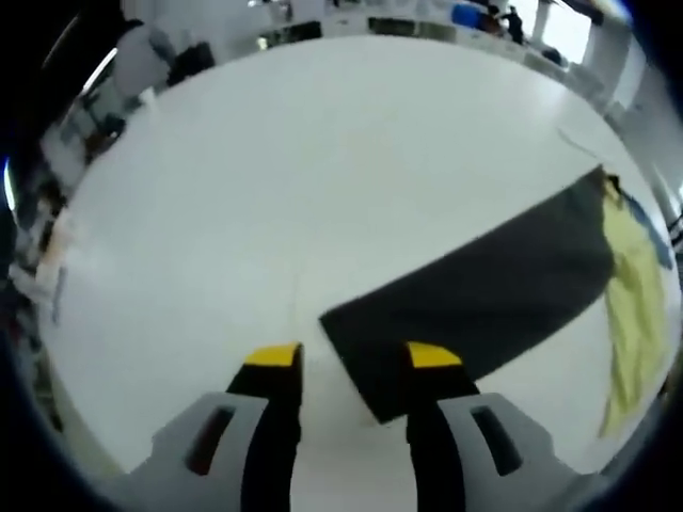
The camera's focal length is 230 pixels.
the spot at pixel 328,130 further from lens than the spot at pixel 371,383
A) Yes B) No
A

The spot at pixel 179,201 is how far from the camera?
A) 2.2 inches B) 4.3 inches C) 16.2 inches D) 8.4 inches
D

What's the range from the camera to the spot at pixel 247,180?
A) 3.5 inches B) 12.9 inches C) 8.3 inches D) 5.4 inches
C

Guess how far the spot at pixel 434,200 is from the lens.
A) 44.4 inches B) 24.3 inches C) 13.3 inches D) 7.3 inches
D

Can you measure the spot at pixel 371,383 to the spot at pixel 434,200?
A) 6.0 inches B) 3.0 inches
A

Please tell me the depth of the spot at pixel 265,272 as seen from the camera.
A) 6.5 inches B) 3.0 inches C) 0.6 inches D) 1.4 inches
A

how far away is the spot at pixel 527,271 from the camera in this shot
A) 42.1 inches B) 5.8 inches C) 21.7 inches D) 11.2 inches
B

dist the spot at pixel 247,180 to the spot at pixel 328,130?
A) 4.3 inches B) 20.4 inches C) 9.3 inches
A

